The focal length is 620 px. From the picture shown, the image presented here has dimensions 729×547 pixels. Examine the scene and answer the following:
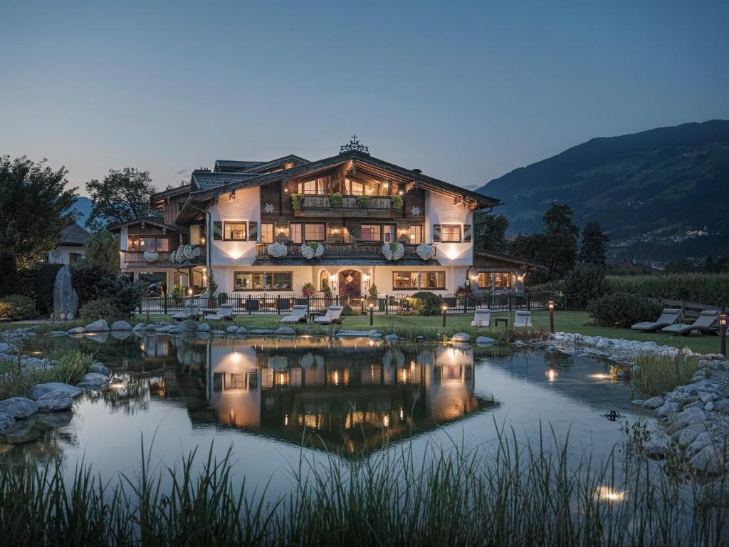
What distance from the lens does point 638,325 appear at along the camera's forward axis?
21.3m

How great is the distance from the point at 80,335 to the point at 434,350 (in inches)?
508

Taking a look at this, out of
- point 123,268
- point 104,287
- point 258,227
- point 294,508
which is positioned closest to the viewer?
point 294,508

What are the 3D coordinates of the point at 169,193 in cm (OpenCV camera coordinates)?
(-1416, -580, 4522)

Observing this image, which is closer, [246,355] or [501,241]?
[246,355]

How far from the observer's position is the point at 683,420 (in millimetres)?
8750

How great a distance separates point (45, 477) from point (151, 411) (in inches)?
272

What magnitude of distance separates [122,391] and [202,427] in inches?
146

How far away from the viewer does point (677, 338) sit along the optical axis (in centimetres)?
1867

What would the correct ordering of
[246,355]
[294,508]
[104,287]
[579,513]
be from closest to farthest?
[579,513], [294,508], [246,355], [104,287]

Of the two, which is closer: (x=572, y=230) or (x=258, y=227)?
(x=258, y=227)

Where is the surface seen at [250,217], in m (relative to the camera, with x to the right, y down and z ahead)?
(-6.52, -3.21, 35.84)

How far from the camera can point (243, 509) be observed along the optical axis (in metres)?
6.15

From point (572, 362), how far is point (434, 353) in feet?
12.5

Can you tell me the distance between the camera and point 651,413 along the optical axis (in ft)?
33.2

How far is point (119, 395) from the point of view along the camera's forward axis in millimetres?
11992

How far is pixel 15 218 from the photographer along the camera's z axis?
28.0 m

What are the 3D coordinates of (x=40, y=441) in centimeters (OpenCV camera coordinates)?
(-455, 236, 877)

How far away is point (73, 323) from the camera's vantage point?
23.8 metres

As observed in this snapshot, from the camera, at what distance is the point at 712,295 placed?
97.8 ft

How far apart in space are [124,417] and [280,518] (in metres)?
5.35

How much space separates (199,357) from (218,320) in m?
8.87
